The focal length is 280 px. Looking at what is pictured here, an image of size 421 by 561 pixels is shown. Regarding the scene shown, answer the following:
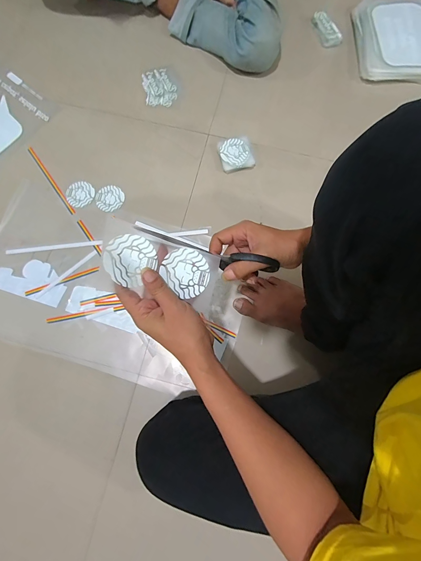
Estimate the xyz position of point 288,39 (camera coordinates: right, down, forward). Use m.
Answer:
(0.211, -0.649, 0.752)

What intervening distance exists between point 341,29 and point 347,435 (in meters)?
0.963

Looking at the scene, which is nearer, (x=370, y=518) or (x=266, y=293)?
(x=370, y=518)

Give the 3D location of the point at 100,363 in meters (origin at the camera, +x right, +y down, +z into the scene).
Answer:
(-0.233, 0.177, 0.594)

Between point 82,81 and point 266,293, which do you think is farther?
point 82,81

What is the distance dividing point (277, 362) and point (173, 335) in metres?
0.315

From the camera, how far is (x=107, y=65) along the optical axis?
29.81 inches

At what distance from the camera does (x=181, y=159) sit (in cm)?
68.7

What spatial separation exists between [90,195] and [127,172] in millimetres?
106

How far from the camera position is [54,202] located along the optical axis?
66.4 centimetres

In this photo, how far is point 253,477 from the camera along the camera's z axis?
1.046 ft

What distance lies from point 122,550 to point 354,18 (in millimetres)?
1591

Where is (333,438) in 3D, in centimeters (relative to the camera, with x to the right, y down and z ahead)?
(15.6, 20.1, 35.5)

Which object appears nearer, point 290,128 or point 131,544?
point 290,128

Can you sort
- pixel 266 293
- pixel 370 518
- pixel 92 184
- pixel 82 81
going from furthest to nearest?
pixel 82 81 → pixel 92 184 → pixel 266 293 → pixel 370 518

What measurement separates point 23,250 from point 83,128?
340 mm

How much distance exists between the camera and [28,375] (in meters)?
0.630

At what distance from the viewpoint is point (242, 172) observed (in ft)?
2.215

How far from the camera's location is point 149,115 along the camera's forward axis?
718 millimetres

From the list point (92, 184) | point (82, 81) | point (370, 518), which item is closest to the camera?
point (370, 518)

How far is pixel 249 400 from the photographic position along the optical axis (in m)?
0.354

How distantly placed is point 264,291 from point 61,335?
44.6cm

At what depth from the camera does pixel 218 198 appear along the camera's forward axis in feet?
2.188
